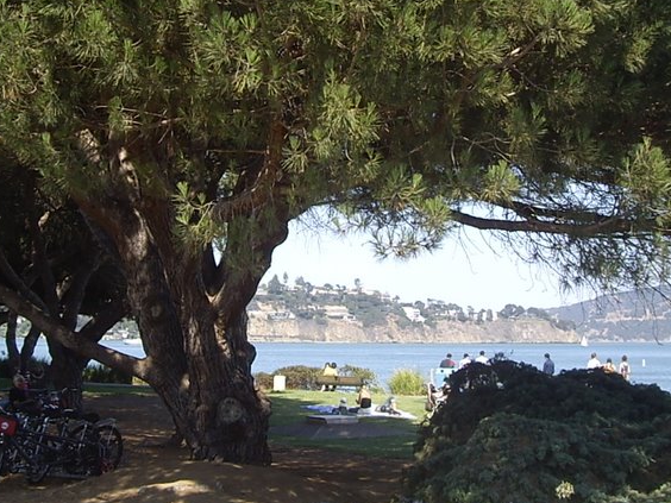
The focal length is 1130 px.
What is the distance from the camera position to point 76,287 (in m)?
21.3

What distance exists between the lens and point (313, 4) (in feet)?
24.1

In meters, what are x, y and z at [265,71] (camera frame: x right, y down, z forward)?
(-0.47, -1.22, 7.66)

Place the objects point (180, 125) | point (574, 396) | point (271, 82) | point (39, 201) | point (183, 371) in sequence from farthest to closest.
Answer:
point (39, 201), point (183, 371), point (574, 396), point (180, 125), point (271, 82)

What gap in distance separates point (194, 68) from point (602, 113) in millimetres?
3162

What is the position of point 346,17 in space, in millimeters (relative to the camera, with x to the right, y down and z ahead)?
(74, -1529, 7323)

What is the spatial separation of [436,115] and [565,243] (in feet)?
9.97

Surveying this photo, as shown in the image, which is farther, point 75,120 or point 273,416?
point 273,416

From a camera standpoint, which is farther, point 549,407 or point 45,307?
point 45,307

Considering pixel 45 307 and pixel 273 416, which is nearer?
pixel 45 307

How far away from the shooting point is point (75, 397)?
60.6 feet

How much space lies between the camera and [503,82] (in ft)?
25.7

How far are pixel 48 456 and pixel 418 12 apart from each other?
7739mm

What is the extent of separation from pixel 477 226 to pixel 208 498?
359cm

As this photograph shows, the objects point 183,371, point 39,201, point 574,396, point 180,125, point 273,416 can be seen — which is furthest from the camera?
point 273,416

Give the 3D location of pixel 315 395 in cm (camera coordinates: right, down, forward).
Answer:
(-60, 432, 3453)

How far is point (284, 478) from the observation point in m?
11.8

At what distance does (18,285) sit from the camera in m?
17.8

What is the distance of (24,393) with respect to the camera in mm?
15336

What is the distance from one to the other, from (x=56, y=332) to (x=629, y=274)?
266 inches

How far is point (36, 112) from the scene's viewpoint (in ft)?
26.9

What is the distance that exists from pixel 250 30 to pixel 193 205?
1.64 meters

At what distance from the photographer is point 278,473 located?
12.0 m
